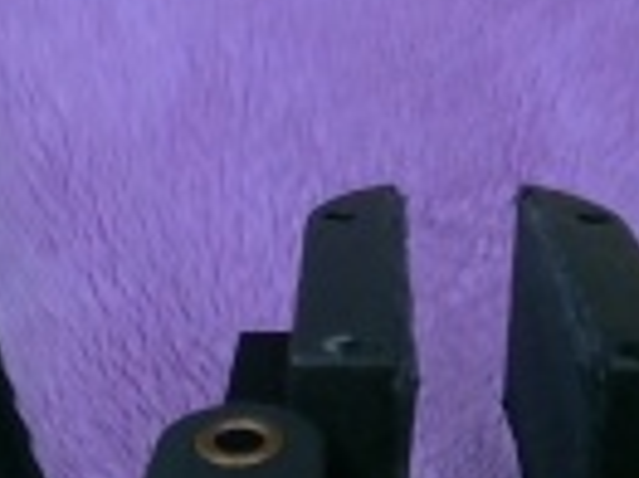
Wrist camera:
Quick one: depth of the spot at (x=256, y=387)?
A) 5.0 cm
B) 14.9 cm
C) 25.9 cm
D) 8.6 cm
D) 8.6 cm
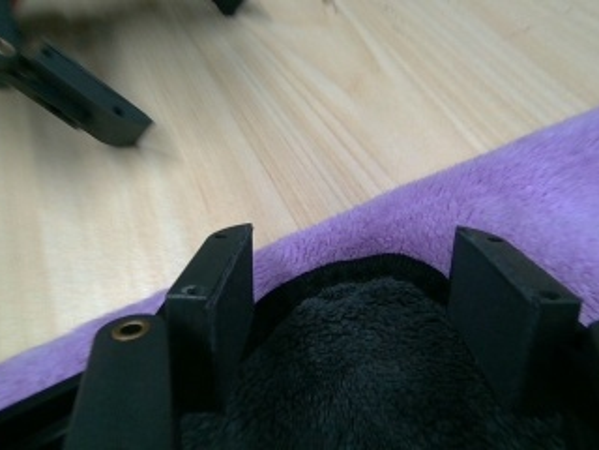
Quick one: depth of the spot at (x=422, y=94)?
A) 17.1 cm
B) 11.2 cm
A) 17.1 cm
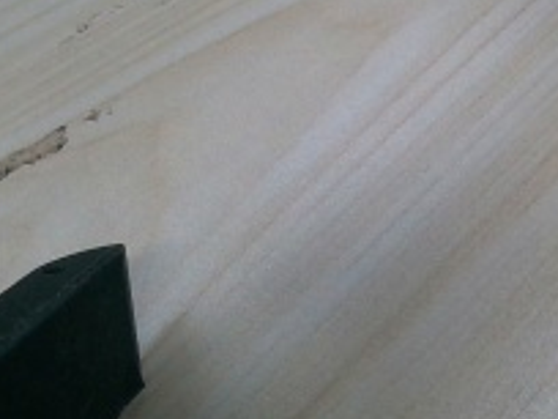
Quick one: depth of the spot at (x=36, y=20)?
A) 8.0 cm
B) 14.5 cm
B) 14.5 cm
